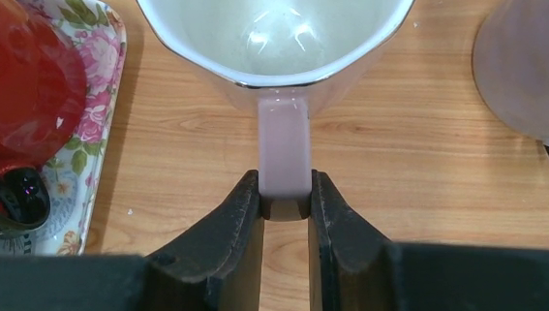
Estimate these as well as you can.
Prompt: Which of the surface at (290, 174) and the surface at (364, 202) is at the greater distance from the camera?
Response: the surface at (364, 202)

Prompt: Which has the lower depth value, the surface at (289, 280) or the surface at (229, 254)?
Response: the surface at (229, 254)

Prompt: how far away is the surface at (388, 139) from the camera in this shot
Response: 218 millimetres

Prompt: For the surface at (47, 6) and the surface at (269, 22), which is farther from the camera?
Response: the surface at (47, 6)

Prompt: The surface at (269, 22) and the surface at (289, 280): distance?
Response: 127 millimetres

